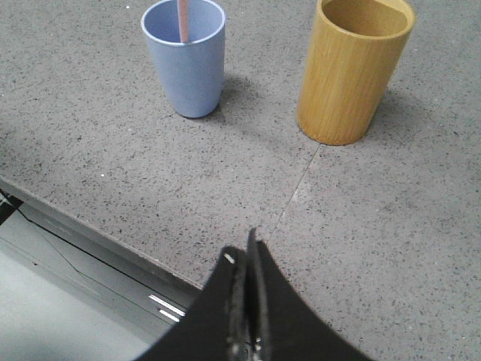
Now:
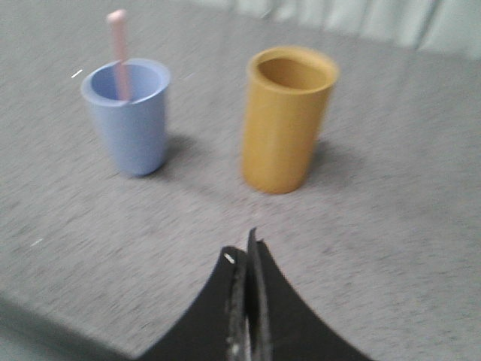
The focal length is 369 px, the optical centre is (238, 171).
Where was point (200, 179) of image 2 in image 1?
[257, 124]
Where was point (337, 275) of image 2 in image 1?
[394, 232]
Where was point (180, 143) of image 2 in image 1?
[236, 84]
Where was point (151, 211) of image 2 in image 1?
[208, 154]
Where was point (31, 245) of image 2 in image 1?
[96, 178]
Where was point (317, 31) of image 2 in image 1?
out of view
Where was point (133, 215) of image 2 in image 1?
[191, 156]
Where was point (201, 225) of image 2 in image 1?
[258, 171]
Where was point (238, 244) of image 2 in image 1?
[294, 192]
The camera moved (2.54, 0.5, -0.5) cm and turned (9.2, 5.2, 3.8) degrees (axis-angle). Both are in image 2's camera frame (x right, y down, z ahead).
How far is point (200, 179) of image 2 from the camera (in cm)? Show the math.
Same point in image 1: (257, 124)
Lens distortion: small
Without the rotation = (257, 124) rotated by (-9.2, -5.2, -3.8) degrees = (222, 183)
Disparity in x = 222 - 200 = 22 px
Pixels from centre = 222 - 238 = -16 px
Depth = (focal length * move right - pixels from centre * move ahead) / disparity = (369 * 2.54 - (-16) * (-0.5)) / 22 = (937.26 - 8) / 22 = 929.26 / 22 = 42.2 cm
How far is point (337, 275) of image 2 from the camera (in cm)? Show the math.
Same point in image 1: (394, 232)
Lens distortion: small
Without the rotation = (394, 232) rotated by (-9.2, -5.2, -3.8) degrees = (366, 282)
Disparity in x = 366 - 337 = 29 px
Pixels from centre = 366 - 238 = 128 px
Depth = (focal length * move right - pixels from centre * move ahead) / disparity = (369 * 2.54 - 128 * (-0.5)) / 29 = (937.26 - (-64)) / 29 = 1001.26 / 29 = 34.5 cm
